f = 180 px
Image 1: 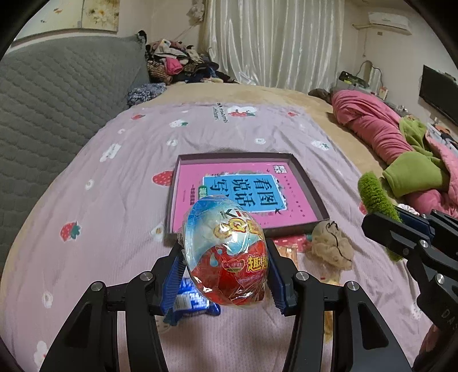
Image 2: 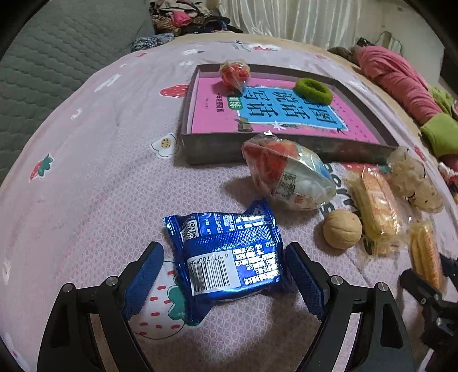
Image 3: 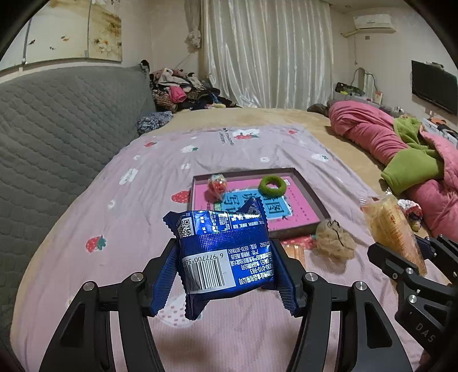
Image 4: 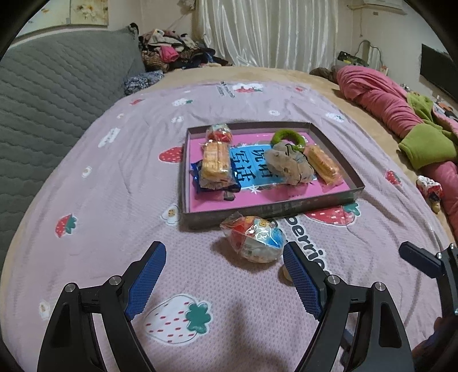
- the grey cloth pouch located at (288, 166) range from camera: 24.2 centimetres
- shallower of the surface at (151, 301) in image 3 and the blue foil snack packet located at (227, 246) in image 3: the surface at (151, 301) in image 3
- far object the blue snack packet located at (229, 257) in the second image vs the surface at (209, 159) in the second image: the surface at (209, 159) in the second image
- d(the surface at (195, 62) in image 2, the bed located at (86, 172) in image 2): 35.9 centimetres
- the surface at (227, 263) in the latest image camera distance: 20.4 centimetres
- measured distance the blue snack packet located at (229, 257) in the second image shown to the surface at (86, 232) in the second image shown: 12.3 centimetres
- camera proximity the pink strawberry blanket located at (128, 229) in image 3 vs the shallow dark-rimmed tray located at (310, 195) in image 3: the pink strawberry blanket
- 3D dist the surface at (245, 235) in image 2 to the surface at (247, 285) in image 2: 2.9 centimetres
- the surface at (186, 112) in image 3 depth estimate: 150.5 centimetres
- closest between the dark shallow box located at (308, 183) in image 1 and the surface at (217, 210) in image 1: the surface at (217, 210) in image 1
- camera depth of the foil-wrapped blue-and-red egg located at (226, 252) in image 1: 8.2 centimetres
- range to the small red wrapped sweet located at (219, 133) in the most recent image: 31.2 centimetres
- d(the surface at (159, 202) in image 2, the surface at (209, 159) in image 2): 6.2 centimetres
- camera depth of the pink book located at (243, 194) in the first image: 37.7 centimetres
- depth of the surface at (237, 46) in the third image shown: 180.3 centimetres
